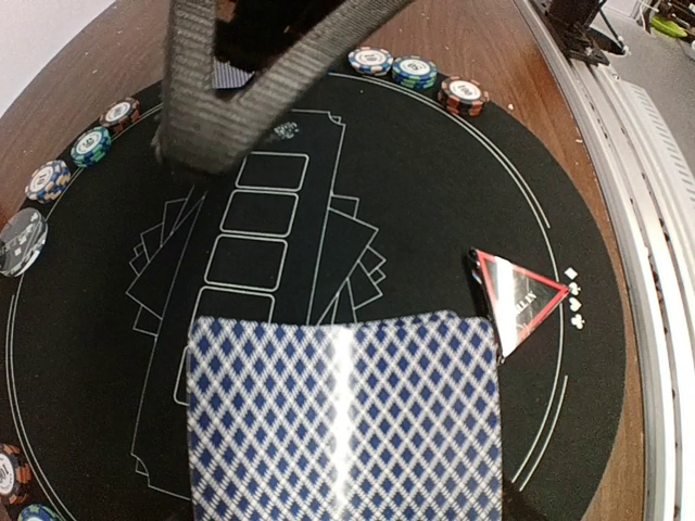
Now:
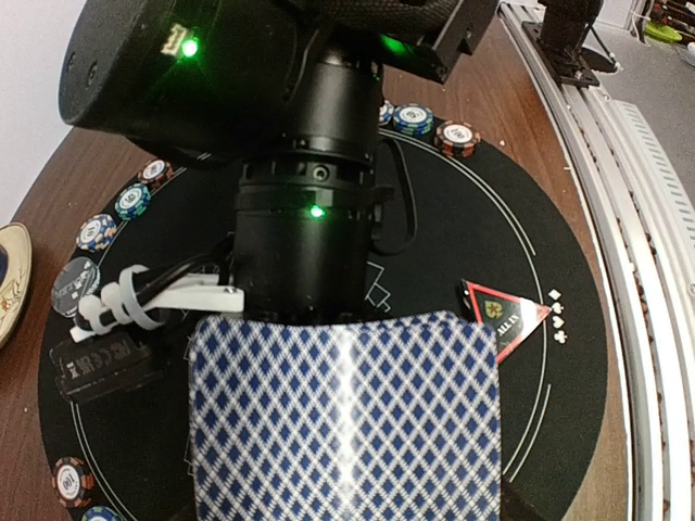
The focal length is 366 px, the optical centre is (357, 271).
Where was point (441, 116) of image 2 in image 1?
[445, 73]
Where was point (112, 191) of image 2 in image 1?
[71, 136]
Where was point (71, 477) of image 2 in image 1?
[4, 468]
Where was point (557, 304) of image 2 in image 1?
[574, 284]
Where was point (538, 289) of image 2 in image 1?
[553, 265]
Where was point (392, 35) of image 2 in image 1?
moved
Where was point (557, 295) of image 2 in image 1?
[574, 274]
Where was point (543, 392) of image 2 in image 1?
[559, 384]
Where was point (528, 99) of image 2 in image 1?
[536, 67]
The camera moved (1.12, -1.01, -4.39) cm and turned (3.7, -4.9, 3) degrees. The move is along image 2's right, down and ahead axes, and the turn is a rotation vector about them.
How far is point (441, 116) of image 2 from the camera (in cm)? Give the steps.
Match in image 1: (445, 73)
Lens distortion: too large to triangulate
Depth by eye ≈ 34.9 cm
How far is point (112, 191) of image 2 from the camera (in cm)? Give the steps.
Match in image 1: (71, 136)
Lens distortion: too large to triangulate
Depth by eye ≈ 34.4 cm
